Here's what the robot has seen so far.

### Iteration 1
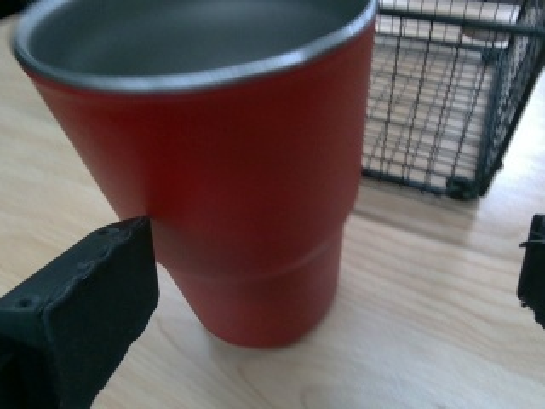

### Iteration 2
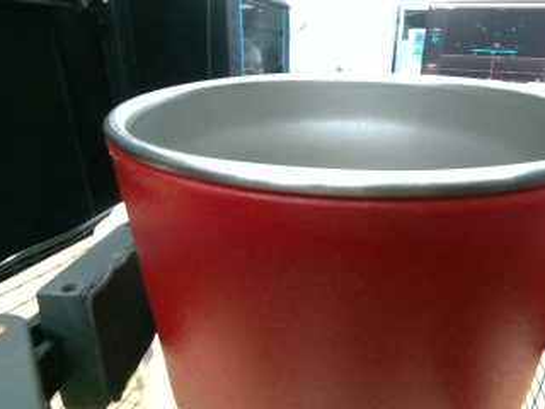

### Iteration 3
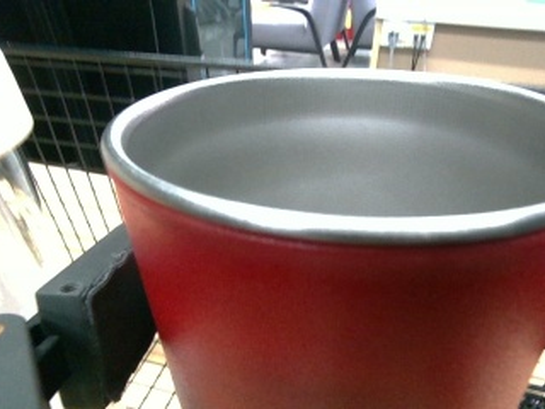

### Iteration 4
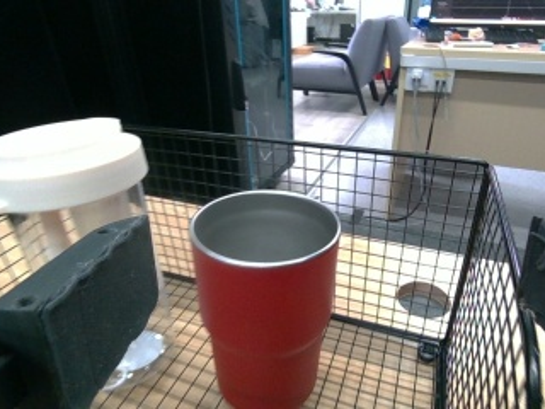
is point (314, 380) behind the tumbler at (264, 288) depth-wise yep
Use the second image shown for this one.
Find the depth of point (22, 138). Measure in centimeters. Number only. 114.1
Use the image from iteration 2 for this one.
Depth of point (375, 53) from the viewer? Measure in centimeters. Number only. 400.4
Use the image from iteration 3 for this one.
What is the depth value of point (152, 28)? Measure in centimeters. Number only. 108.6
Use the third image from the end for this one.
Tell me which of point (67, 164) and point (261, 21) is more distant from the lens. point (261, 21)
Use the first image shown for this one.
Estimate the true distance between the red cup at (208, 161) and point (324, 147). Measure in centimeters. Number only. 2.9
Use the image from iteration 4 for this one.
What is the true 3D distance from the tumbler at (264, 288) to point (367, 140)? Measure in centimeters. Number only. 245.9
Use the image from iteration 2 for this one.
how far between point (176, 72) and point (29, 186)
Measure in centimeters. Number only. 61.2
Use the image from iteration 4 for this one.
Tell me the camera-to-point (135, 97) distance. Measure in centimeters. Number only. 141.4
